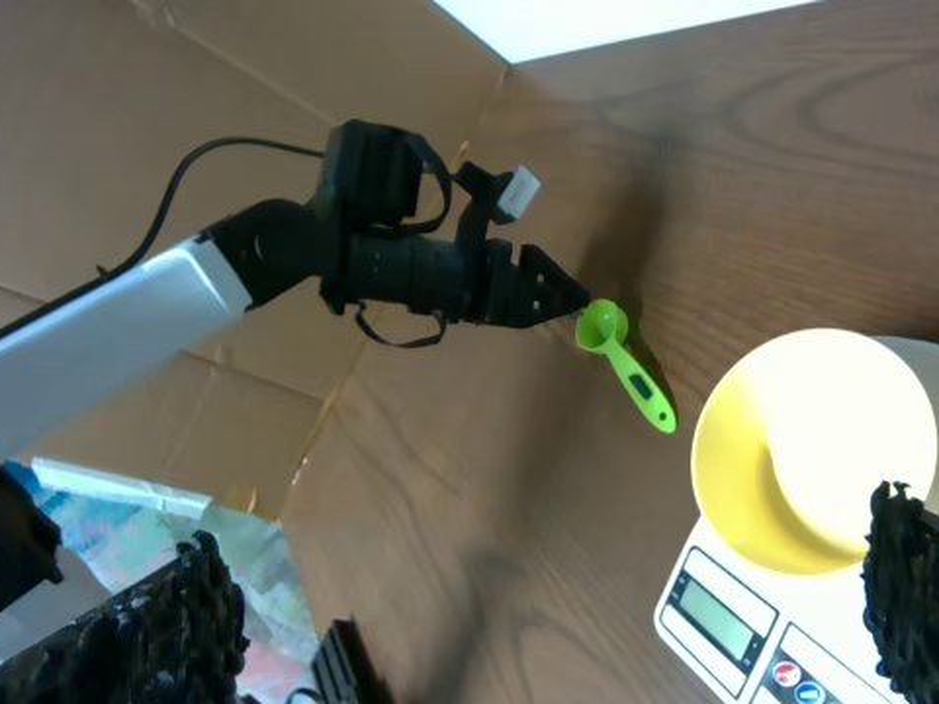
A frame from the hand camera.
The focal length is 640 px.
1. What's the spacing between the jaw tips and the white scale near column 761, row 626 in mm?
300
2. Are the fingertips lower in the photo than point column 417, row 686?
no
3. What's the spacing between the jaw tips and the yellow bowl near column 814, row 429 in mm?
284
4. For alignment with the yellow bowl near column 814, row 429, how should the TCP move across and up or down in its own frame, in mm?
right 150, down 107
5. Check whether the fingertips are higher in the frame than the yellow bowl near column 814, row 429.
no
